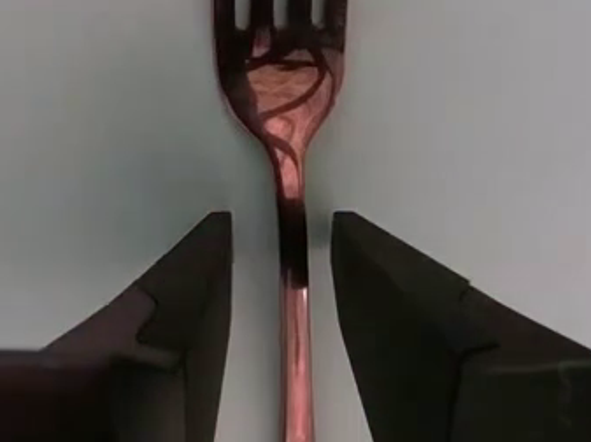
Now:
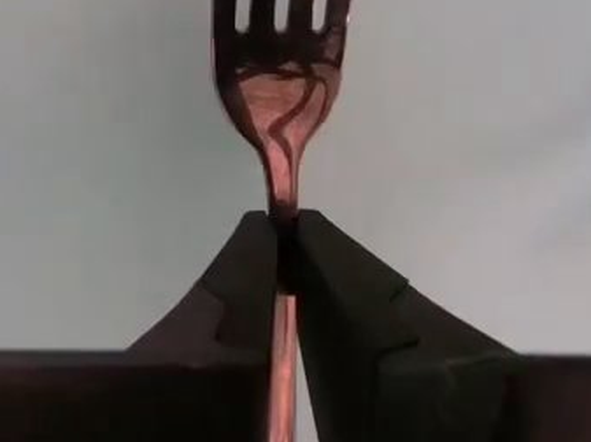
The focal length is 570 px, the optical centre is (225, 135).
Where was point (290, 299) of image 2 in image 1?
on the gripper
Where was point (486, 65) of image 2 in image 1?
out of view
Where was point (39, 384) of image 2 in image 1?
on the gripper
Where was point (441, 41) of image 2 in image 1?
out of view
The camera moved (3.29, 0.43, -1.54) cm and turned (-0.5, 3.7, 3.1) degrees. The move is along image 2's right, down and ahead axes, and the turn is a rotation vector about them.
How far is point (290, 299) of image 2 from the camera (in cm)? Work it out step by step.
Match in image 1: it moves with the camera, so can't triangulate
Depth ≈ 9.4 cm
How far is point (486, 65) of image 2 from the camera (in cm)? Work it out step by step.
Match in image 1: out of view, so can't triangulate
Depth ≈ 13.8 cm
